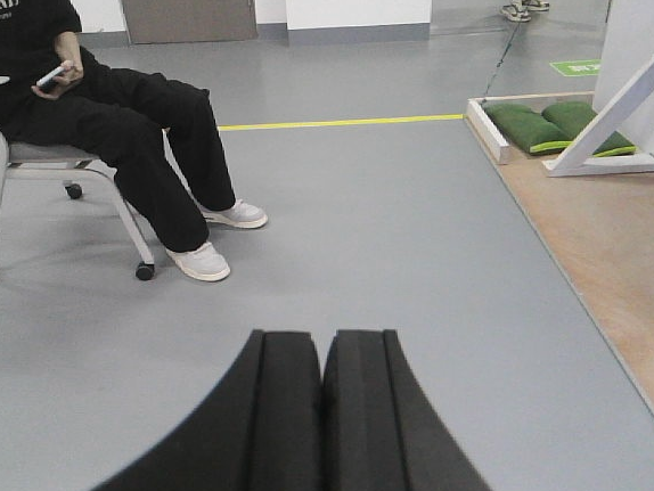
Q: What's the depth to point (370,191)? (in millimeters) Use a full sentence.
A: Measured from the camera, point (370,191) is 2088 mm away.
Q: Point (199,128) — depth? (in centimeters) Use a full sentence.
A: Point (199,128) is at a depth of 157.3 cm.
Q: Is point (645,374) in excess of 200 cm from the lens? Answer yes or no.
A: no
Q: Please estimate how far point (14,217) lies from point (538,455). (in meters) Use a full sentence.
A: Point (538,455) lies at a distance from point (14,217) of about 1.881 m.
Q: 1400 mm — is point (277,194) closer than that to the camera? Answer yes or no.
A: no
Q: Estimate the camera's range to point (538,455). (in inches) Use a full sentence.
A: From the lens, point (538,455) is about 44.8 in away.
